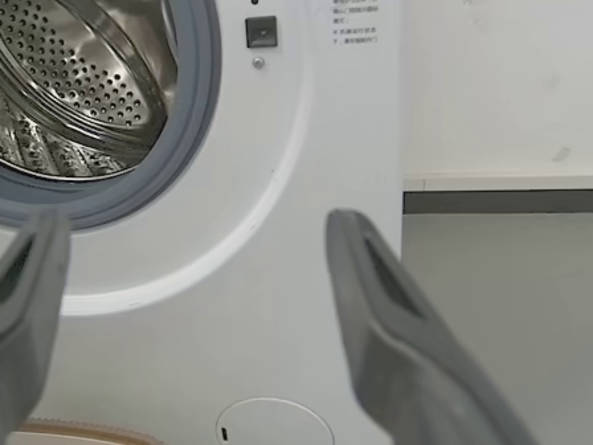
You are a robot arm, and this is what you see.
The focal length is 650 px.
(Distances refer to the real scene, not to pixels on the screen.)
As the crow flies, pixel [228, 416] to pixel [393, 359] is 23.2 inches.
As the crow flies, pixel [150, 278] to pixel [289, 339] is 5.3 inches.
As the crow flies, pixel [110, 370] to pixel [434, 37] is 27.9 inches.
